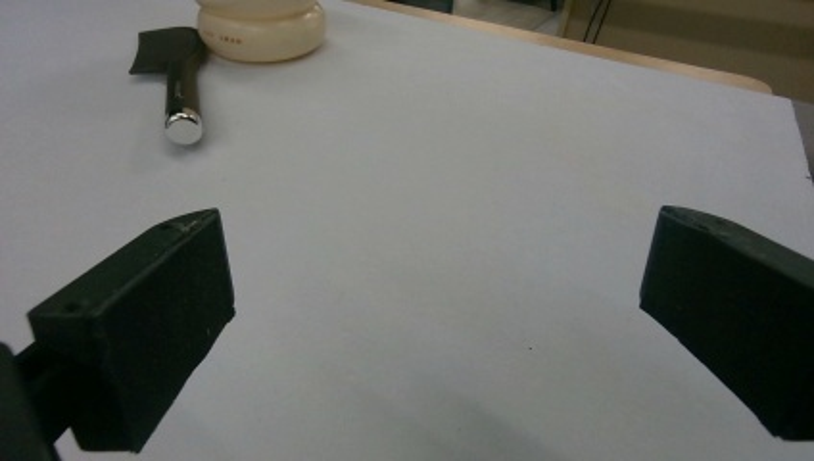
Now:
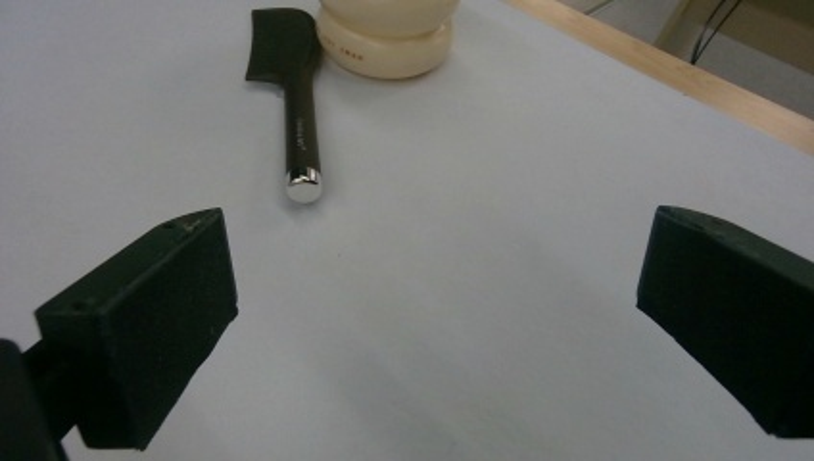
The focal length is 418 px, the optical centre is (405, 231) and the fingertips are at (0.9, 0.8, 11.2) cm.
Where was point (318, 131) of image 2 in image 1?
[203, 101]
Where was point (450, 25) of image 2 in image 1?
[322, 11]
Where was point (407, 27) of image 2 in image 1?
[277, 7]
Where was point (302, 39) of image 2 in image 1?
[184, 41]
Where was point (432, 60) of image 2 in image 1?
[310, 40]
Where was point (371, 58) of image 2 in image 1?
[249, 40]
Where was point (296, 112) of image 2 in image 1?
[175, 77]
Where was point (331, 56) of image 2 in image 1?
[215, 52]
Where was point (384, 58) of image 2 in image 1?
[262, 39]
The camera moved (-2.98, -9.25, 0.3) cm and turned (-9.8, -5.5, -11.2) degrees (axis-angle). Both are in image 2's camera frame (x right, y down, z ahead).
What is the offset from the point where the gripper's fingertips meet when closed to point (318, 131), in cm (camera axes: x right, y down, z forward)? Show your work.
Same point in image 1: (203, 101)
Lens distortion: small
With the camera's turn undone = (203, 101) rotated by (9.8, 5.5, 11.2) degrees = (274, -11)
Shift in y = -11 - 131 = -142 px
Pixels from centre = -11 - 231 = -242 px
Depth = (focal length * move down - pixels from centre * move ahead) / shift = (418 * (-9.25) - (-242) * 0.3) / (-142) = (-3866.5 - (-72.6)) / (-142) = -3793.9 / (-142) = 26.7 cm
Right of the camera = (x - centre x) * depth / focal length = (318 - 405) * 26.7 / 418 = -5.6 cm
Down from the camera = (y - centre y) * depth / focal length = (131 - 231) * 26.7 / 418 = -6.4 cm
From the fingertips = (right, down, depth) - fingertips = (-5.6, -6.4, 26.7) - (0.9, 0.8, 11.2) = (-6.5, -7.2, 15.5) cm
Between the fingers? no
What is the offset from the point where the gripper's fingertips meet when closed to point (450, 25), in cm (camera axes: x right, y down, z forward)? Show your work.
Same point in image 1: (322, 11)
Lens distortion: small
With the camera's turn undone = (322, 11) rotated by (9.8, 5.5, 11.2) degrees = (412, -97)
Shift in y = -97 - 25 = -122 px
Pixels from centre = -97 - 231 = -328 px
Depth = (focal length * move down - pixels from centre * move ahead) / shift = (418 * (-9.25) - (-328) * 0.3) / (-122) = (-3866.5 - (-98.4)) / (-122) = -3768.1 / (-122) = 30.9 cm
Right of the camera = (x - centre x) * depth / focal length = (450 - 405) * 30.9 / 418 = 3.3 cm
Down from the camera = (y - centre y) * depth / focal length = (25 - 231) * 30.9 / 418 = -15.2 cm
From the fingertips = (right, down, depth) - fingertips = (3.3, -15.2, 30.9) - (0.9, 0.8, 11.2) = (2.4, -16.0, 19.7) cm
Between the fingers? no
